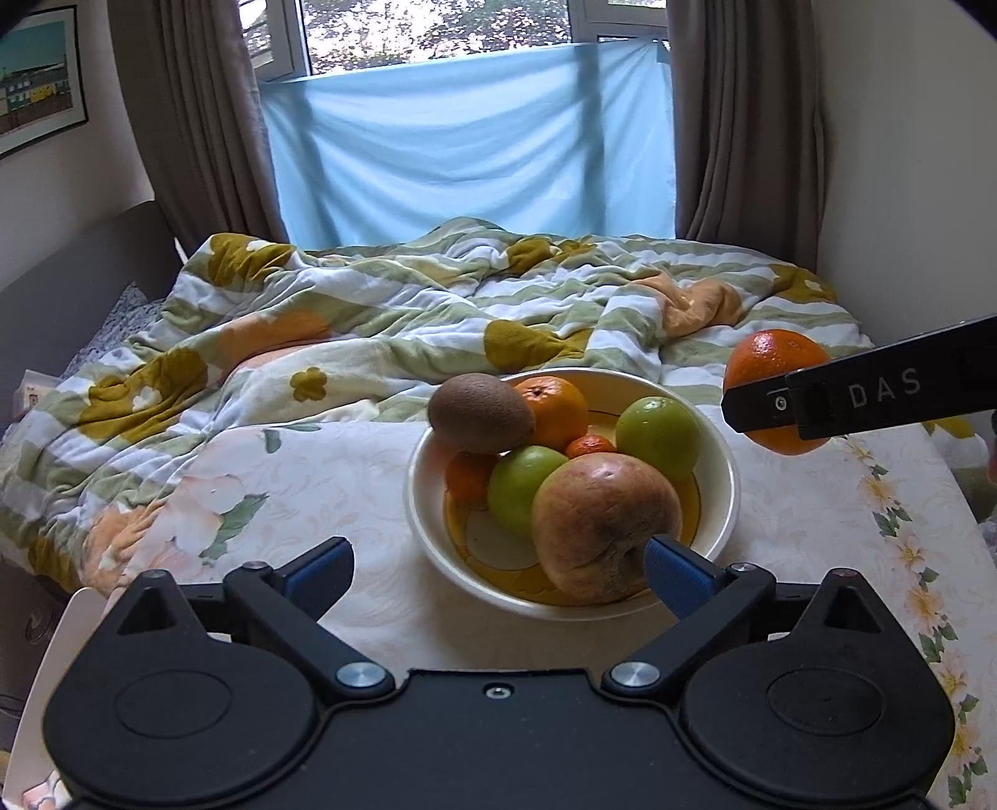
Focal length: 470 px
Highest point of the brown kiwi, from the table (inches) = 3
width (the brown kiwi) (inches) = 2
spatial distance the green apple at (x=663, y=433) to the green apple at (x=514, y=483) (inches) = 4
